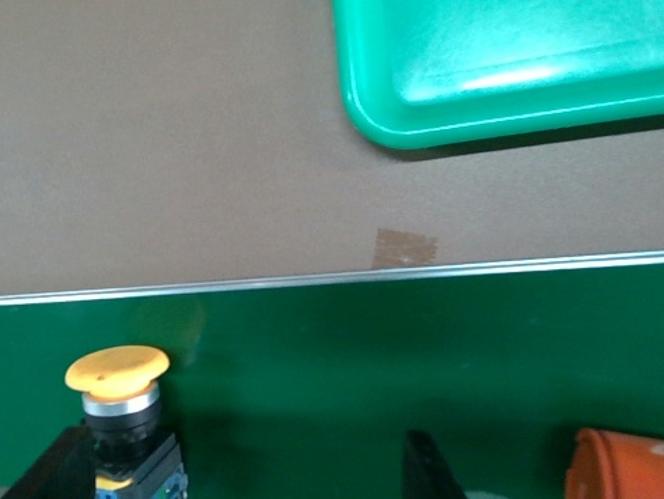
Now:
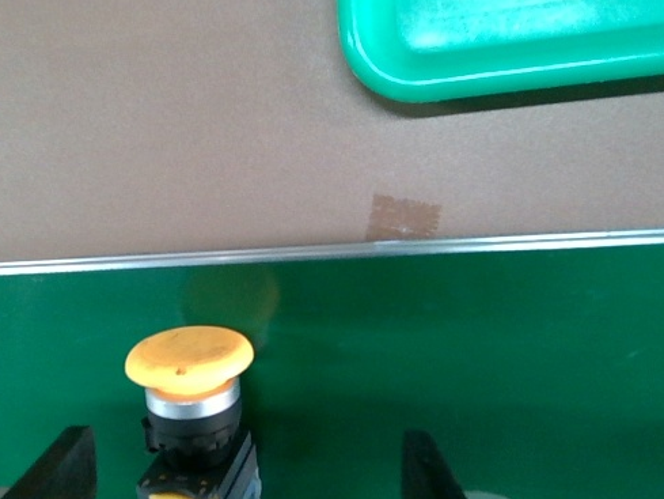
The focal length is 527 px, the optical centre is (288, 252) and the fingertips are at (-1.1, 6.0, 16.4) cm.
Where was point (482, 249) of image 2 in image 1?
[464, 273]
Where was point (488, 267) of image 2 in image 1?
[463, 289]
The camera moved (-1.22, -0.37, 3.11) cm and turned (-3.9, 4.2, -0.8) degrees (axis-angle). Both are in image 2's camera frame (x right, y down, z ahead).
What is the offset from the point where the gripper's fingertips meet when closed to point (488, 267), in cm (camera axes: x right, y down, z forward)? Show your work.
In image 1: (463, 289)
Lens distortion: small
Without the rotation = (463, 289) rotated by (3.9, -4.2, 0.8) degrees = (420, 255)
Shift in x = 420 - 488 = -68 px
Pixels from centre = 420 - 288 = 132 px
Depth = (focal length * move right - pixels from centre * move ahead) / shift = (527 * (-1.22) - 132 * 3.11) / (-68) = (-642.94 - 410.52) / (-68) = -1053.46 / (-68) = 15.5 cm
Right of the camera = (x - centre x) * depth / focal length = (488 - 288) * 15.5 / 527 = 5.9 cm
Down from the camera = (y - centre y) * depth / focal length = (267 - 252) * 15.5 / 527 = 0.4 cm
From the fingertips = (right, down, depth) - fingertips = (5.9, 0.4, 15.5) - (-1.1, 6.0, 16.4) = (7.0, -5.6, -0.9) cm
Between the fingers? no
